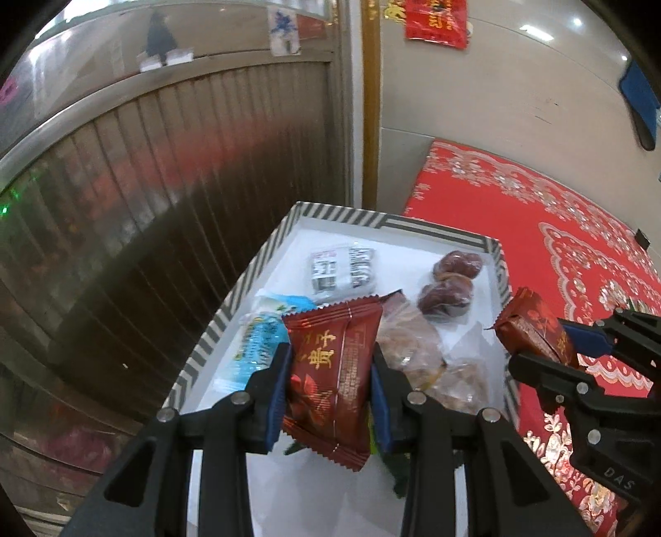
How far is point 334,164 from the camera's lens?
54.4cm

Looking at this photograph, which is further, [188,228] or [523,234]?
[523,234]

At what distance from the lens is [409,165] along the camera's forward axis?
66.9 cm

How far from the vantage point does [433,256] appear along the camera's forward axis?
0.250 metres

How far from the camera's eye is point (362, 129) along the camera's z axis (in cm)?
55.6

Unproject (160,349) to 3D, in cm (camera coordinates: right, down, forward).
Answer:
(-18.9, 7.4, 23.7)

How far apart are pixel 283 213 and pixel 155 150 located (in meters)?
0.261

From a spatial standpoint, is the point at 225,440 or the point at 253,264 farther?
the point at 253,264

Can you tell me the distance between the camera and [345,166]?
2.022ft

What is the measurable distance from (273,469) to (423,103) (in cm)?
77.6

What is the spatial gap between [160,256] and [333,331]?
207 mm

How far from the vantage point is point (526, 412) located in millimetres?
140

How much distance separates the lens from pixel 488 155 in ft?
1.597

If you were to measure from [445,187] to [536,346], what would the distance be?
1.101 ft

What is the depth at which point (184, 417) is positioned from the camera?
0.068 m

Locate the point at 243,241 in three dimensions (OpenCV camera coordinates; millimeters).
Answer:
(-117, -61, 340)

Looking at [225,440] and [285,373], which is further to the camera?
[285,373]

